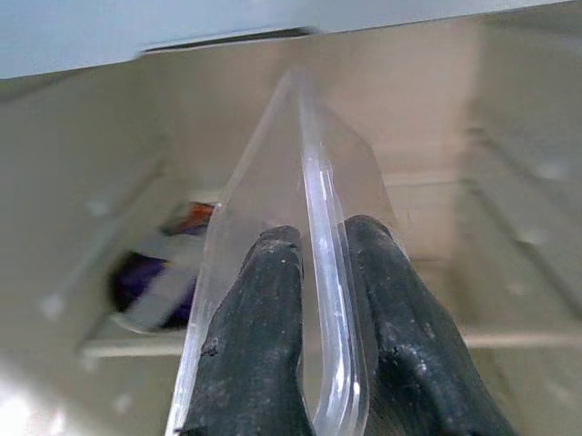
- Depth estimate for pixel [444, 318], please.
- Looks like 6.3 centimetres.
- Depth estimate for pixel [175, 236], please.
- Looks like 35.0 centimetres.
- Depth estimate for pixel [118, 334], please.
- Looks like 27.3 centimetres.
- Depth estimate for pixel [406, 302], please.
- Looks like 6.3 centimetres.
- Depth estimate for pixel [141, 177], please.
- Looks like 38.8 centimetres.
- Depth estimate for pixel [556, 379], please.
- Looks like 28.8 centimetres.
